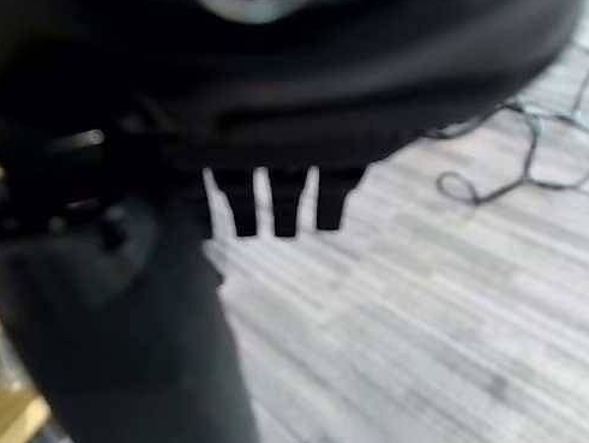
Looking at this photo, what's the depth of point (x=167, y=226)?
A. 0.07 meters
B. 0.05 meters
A
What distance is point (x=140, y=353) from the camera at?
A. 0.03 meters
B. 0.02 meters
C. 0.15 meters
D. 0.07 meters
D
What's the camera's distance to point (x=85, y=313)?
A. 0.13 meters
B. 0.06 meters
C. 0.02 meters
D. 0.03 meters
B
